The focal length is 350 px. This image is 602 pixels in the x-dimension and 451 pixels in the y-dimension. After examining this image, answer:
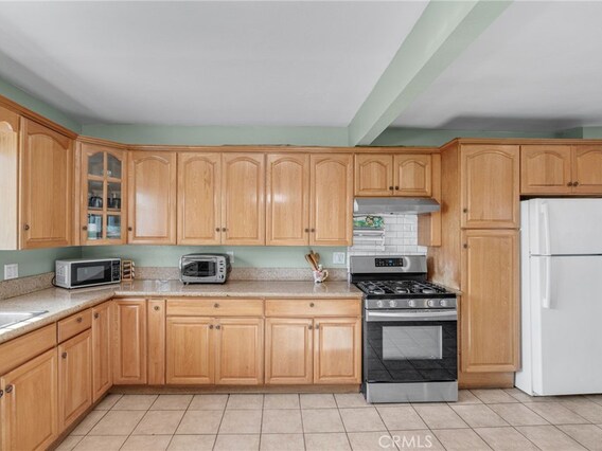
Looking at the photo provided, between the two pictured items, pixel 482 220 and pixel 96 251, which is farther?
pixel 96 251

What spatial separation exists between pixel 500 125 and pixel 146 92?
131 inches

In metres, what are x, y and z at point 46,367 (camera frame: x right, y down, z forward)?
(-1.50, 0.84, 2.07)

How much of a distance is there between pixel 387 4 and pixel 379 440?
2.57 m

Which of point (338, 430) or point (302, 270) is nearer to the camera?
point (338, 430)

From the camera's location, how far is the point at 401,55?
205 cm

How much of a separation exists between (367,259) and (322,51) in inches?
79.2

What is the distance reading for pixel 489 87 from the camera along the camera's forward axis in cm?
262

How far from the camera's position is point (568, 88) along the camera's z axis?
2.65 m

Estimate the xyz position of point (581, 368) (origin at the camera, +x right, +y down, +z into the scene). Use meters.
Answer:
(2.29, 1.17, 2.84)

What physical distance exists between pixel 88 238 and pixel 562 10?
3557 mm

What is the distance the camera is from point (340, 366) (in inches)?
115

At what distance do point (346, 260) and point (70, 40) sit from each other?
2752mm

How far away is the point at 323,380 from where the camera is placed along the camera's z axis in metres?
2.90

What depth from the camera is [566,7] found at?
5.61 feet

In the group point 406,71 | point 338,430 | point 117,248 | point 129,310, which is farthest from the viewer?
point 117,248

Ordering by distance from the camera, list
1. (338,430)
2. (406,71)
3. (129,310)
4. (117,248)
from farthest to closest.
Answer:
(117,248) > (129,310) > (338,430) > (406,71)

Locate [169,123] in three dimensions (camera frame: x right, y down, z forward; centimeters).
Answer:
(-132, -103, 352)

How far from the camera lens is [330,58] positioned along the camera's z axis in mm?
2215

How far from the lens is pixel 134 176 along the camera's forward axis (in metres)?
3.24

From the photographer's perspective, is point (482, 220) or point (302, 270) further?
point (302, 270)

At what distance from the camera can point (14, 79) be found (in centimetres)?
254

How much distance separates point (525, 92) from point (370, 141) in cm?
124
